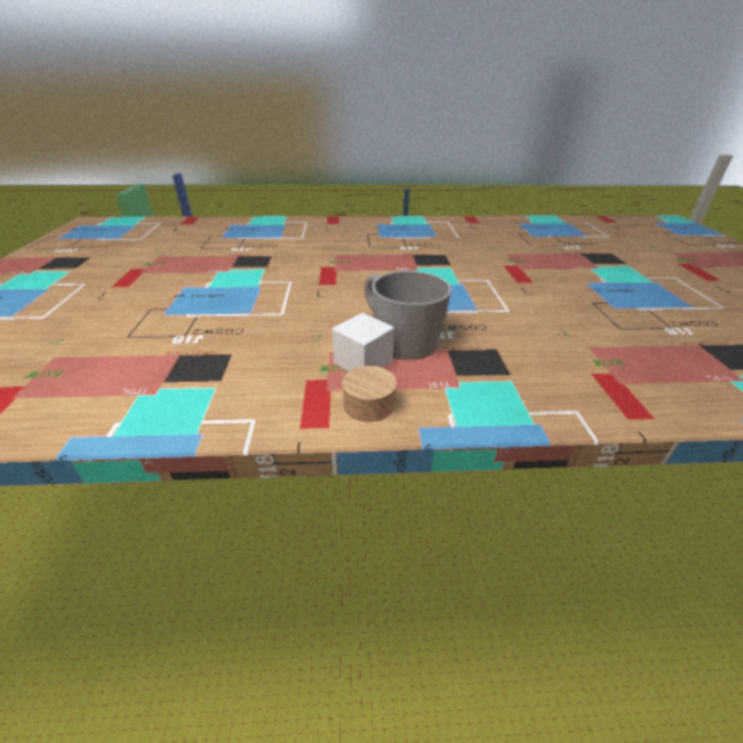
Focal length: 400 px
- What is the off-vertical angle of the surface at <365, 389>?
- About 90 deg.
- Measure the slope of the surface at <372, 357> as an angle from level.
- About 90 deg.
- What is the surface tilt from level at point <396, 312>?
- About 87 deg.
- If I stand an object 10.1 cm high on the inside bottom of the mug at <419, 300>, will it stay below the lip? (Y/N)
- N.
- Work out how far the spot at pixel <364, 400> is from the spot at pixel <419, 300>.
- About 15.7 cm.
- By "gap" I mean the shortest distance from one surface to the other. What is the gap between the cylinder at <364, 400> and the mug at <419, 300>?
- About 4.7 cm.
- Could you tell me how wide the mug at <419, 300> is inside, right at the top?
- About 6.9 cm.
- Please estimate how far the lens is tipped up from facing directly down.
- About 53 deg.
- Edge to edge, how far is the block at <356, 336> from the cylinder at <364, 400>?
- About 1.0 cm.
